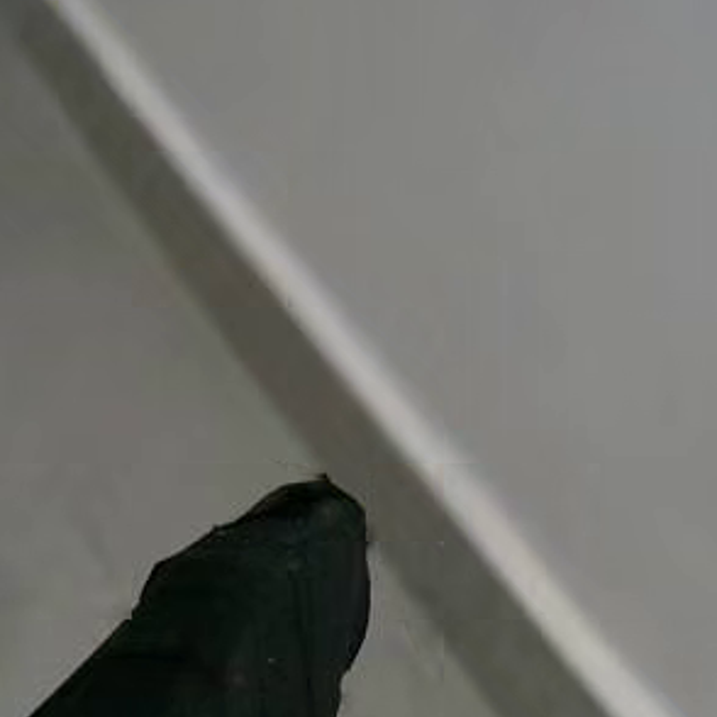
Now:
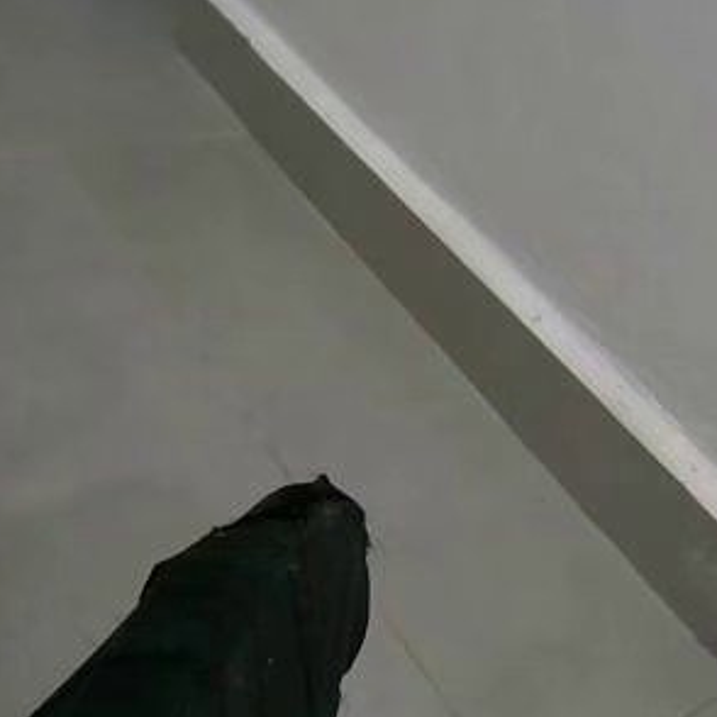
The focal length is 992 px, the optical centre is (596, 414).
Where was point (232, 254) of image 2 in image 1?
[54, 284]
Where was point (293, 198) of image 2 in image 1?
[130, 230]
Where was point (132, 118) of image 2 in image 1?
out of view
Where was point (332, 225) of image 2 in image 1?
[169, 263]
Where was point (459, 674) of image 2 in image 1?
out of view
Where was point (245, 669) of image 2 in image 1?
on the gripper
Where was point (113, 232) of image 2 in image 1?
out of view
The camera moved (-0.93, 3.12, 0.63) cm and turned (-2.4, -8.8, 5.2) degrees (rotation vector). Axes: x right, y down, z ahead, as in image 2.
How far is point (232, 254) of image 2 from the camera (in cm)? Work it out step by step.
In image 1: (54, 284)
Lens distortion: small
Corrected for the turn = (54, 284) rotated by (2.4, 8.8, -5.2) degrees = (225, 292)
Disparity in y = 292 - 254 = 38 px
Pixels from centre = 292 - 414 = -122 px
Depth = (focal length × move down - pixels from centre × move ahead) / disparity = (992 × 3.12 - (-122) × 0.63) / 38 = (3095.04 - (-76.86)) / 38 = 3171.9 / 38 = 83.5 cm
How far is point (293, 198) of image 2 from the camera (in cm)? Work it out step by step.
In image 1: (130, 230)
Lens distortion: small
Corrected for the turn = (130, 230) rotated by (2.4, 8.8, -5.2) degrees = (286, 233)
Disparity in y = 233 - 198 = 35 px
Pixels from centre = 233 - 414 = -181 px
Depth = (focal length × move down - pixels from centre × move ahead) / disparity = (992 × 3.12 - (-181) × 0.63) / 35 = (3095.04 - (-114.03)) / 35 = 3209.07 / 35 = 91.7 cm
